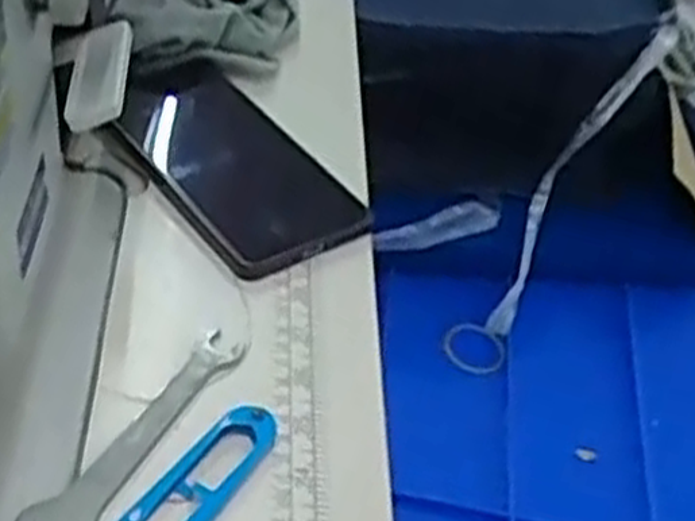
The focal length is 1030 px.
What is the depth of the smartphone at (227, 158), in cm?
53.4
